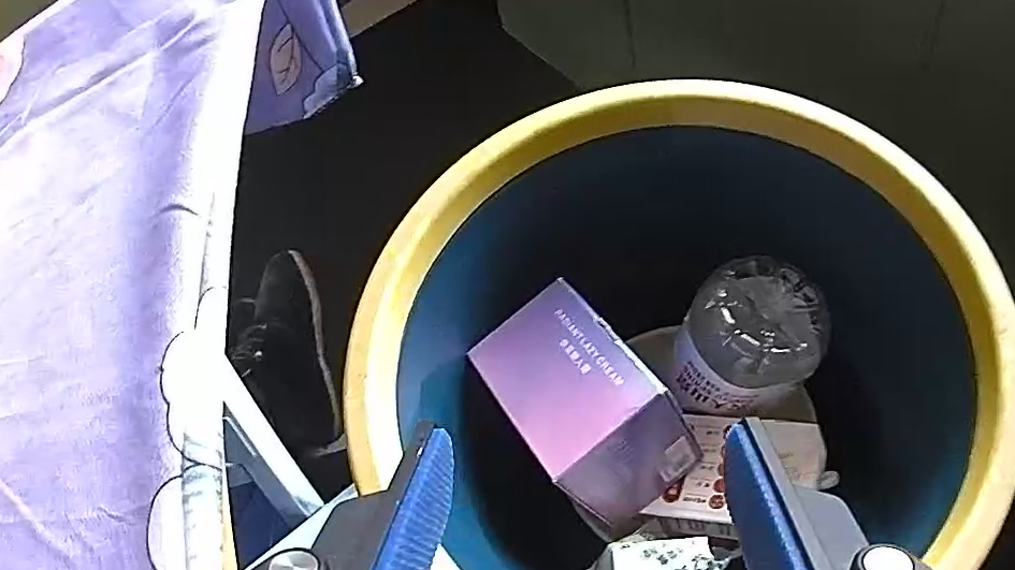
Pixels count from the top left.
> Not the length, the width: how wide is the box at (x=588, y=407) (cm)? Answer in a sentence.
The width across the box at (x=588, y=407) works out to 5.3 cm.
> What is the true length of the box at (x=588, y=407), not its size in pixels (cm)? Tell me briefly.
At its longest, the box at (x=588, y=407) measures roughly 10.3 cm.
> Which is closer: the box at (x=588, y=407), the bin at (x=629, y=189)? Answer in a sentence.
In the depth comparison of the box at (x=588, y=407) and the bin at (x=629, y=189), the closer one is the box.
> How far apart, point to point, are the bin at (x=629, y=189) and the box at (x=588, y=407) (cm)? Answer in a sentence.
The direct distance between the bin at (x=629, y=189) and the box at (x=588, y=407) works out to 9.8 cm.
